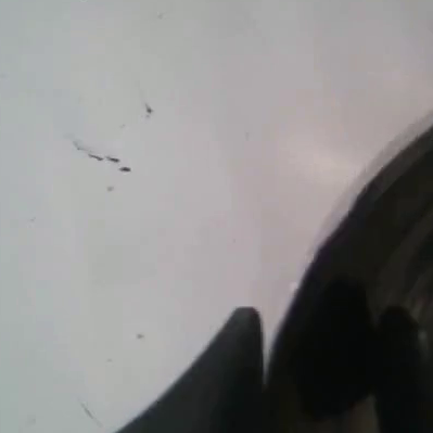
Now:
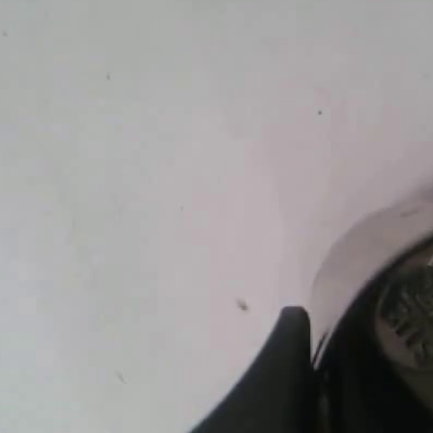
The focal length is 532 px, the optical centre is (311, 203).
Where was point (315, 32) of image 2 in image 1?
out of view
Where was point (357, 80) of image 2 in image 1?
out of view
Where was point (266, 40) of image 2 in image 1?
out of view
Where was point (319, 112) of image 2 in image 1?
out of view
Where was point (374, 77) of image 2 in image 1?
out of view
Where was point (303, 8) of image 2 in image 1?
out of view
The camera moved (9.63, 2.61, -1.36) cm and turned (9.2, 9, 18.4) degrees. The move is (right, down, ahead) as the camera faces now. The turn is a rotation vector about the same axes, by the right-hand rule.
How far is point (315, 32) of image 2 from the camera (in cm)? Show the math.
Match in image 1: out of view, so can't triangulate
Estimated depth ≈ 18.5 cm
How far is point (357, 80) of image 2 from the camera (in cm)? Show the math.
Match in image 1: out of view, so can't triangulate
Estimated depth ≈ 18.9 cm
